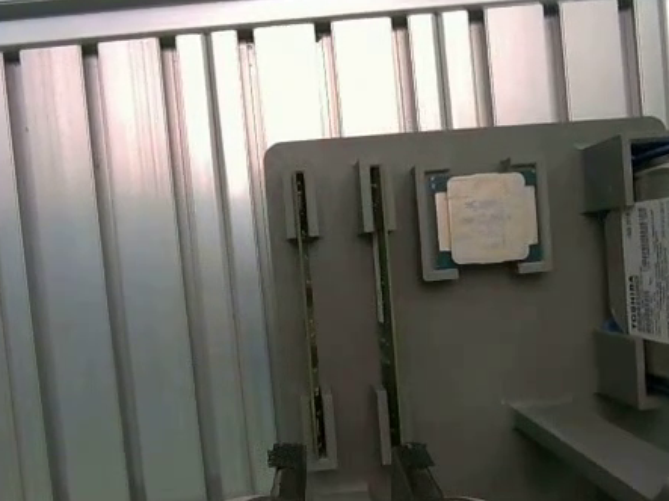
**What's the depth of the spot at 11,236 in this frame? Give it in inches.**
Approx. 11.8 inches.

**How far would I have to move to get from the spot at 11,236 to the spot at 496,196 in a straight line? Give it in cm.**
Approx. 24.5 centimetres.

